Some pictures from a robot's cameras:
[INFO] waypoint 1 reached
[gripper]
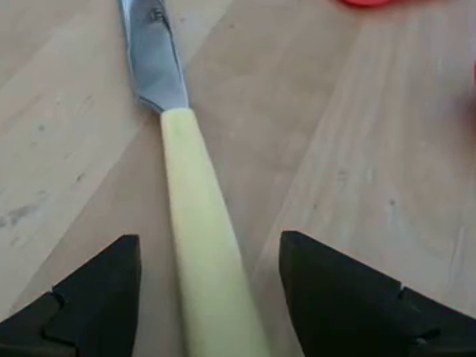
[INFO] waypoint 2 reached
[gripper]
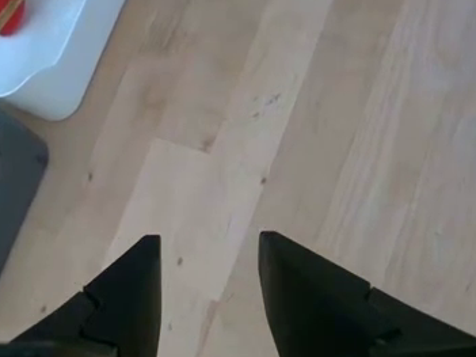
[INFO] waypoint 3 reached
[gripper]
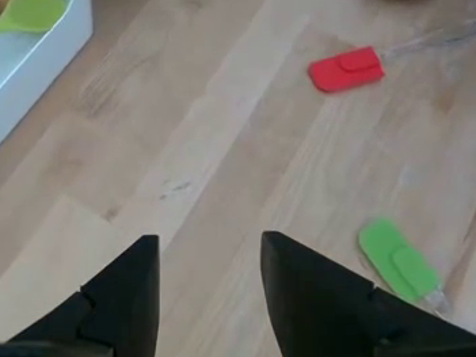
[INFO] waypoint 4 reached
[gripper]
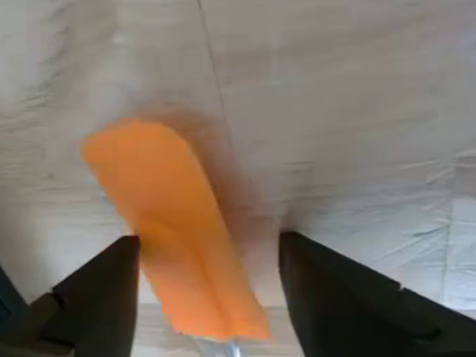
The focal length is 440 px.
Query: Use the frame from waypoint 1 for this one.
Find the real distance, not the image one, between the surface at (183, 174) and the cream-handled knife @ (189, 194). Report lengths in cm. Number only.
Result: 0.6
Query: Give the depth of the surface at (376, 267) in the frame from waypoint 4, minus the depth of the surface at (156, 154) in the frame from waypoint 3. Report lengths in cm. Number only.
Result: -24.4
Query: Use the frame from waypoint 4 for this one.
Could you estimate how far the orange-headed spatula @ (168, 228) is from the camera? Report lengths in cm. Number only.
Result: 10.7
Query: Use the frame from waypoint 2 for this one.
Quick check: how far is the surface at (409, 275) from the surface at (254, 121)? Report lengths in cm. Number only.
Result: 14.7
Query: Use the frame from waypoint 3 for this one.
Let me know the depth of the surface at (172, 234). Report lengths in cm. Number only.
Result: 33.5
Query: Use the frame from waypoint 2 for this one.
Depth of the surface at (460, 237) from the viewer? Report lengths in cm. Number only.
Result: 30.3
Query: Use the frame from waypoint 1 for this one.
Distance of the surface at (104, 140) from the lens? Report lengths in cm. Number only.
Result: 12.6
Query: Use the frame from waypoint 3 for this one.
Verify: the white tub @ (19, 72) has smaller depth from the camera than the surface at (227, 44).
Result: yes
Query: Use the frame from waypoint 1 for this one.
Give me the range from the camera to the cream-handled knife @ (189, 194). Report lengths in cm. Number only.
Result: 11.3
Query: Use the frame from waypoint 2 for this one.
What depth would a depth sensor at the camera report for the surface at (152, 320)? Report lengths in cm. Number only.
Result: 8.5
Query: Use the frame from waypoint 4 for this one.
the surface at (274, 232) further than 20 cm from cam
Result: no
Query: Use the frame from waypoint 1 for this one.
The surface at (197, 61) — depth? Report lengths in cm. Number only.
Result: 15.0
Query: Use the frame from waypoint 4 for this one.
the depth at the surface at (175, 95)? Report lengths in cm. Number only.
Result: 8.6
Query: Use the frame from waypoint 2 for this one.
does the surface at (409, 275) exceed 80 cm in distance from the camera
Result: no
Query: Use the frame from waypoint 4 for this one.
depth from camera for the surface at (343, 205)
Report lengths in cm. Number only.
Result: 10.1
